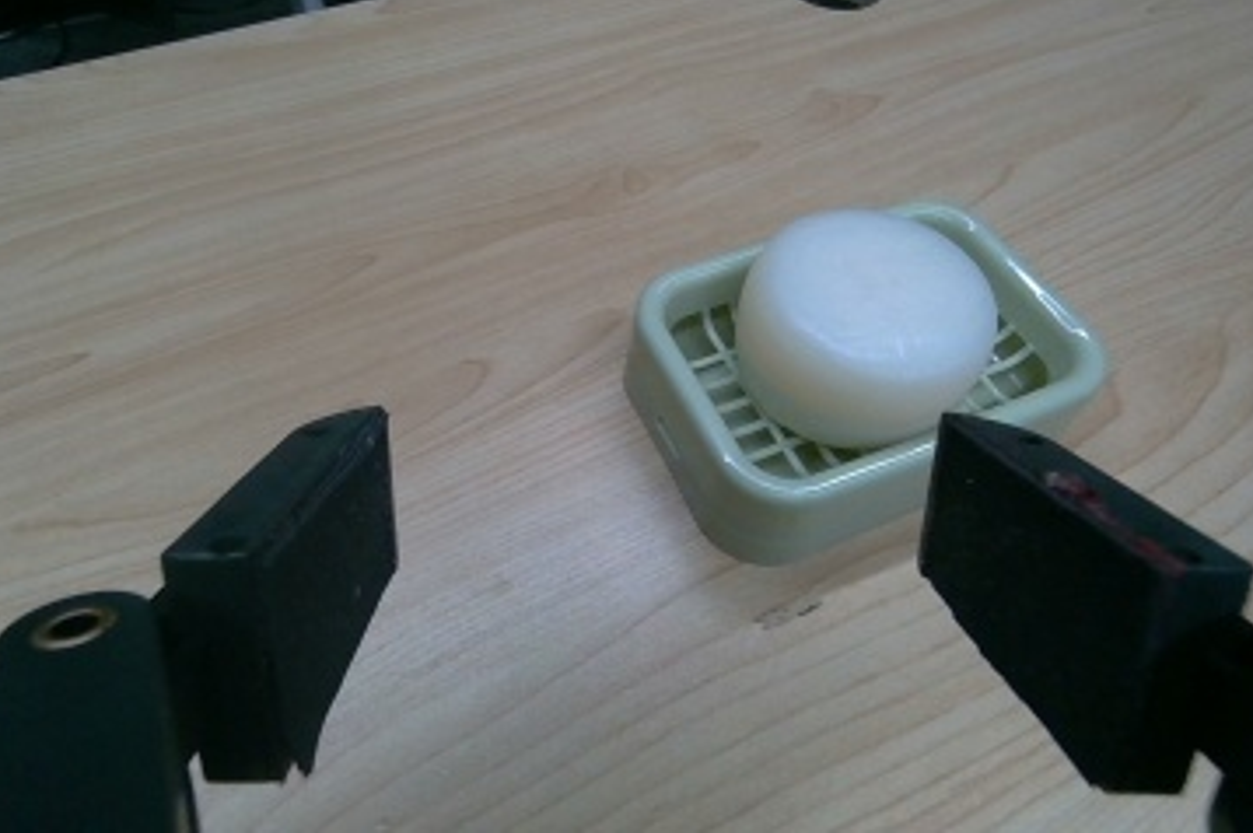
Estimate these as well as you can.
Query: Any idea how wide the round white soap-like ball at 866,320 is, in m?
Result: 0.062 m.
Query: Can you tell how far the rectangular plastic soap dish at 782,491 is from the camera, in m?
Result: 0.186 m.
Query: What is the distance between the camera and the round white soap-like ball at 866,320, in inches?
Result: 7.5 in.
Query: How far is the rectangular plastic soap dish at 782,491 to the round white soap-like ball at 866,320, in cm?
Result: 4.9 cm.
